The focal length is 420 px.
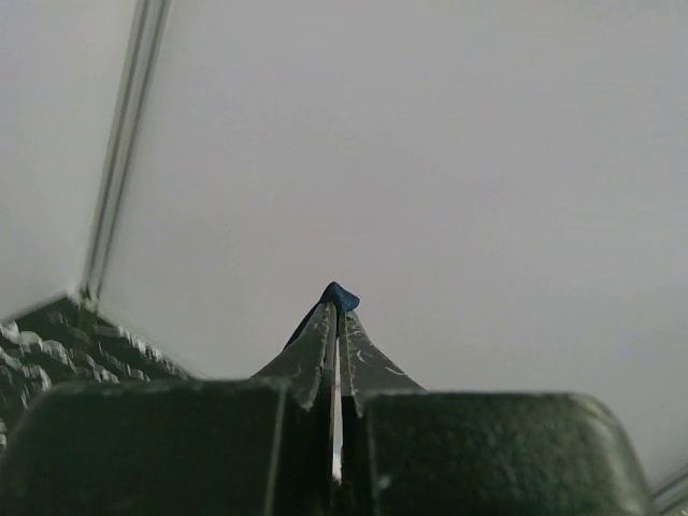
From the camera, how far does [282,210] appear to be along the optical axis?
0.667 m

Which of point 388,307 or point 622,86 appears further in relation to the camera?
point 388,307

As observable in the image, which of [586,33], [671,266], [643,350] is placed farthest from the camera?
[643,350]

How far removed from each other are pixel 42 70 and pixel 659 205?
79.1 centimetres

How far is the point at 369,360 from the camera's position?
9.7cm

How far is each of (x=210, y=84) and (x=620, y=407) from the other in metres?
0.792

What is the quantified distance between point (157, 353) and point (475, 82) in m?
0.693

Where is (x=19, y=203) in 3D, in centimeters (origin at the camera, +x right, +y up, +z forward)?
(-46.4, 8.3, 59.0)

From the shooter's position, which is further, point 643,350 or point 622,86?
point 643,350

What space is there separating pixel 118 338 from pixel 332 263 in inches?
16.70

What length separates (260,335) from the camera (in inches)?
30.27

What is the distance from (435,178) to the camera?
1.920ft

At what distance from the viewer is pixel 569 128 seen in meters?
0.517

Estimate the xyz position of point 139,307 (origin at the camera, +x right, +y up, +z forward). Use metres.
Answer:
(-0.410, -0.091, 0.828)

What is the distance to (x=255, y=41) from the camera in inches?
23.02

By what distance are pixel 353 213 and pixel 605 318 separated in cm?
39.2

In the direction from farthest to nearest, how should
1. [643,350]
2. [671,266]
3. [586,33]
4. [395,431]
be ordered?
1. [643,350]
2. [671,266]
3. [586,33]
4. [395,431]

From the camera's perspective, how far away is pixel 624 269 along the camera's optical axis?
55.8cm

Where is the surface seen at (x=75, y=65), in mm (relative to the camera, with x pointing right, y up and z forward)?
(-361, 264, 555)

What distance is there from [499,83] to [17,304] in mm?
819

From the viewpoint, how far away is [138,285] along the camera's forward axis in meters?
0.806

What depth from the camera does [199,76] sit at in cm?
62.4

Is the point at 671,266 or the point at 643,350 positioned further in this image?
the point at 643,350
